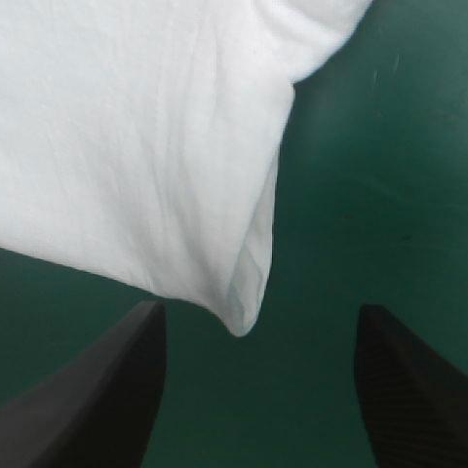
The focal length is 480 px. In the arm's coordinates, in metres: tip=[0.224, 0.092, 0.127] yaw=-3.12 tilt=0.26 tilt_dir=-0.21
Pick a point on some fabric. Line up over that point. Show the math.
Fabric: at (114, 127)
Where the gripper would land: (295, 263)
Error right in the image ≈ -0.063 m
Error up in the image ≈ 0.044 m
Image right, in the arm's axes = (cos(yaw), sin(yaw)) = (cos(-3.12), sin(-3.12)) = (-1.000, -0.022)
Image up, in the arm's axes = (-sin(yaw), cos(yaw)) = (0.022, -1.000)
Move = error right × image right + error up × image up = -0.063 × (-1.000, -0.022) + 0.044 × (0.022, -1.000) = (0.064, -0.043) m
Target = tip + move = (0.224, 0.092) + (0.064, -0.043) = (0.288, 0.049) m
Length of the move = √(0.064² + (-0.043)²) = 0.077 m
Lined up to begin with (within 0.02 m)? 0.077 ≥ 0.02, so no
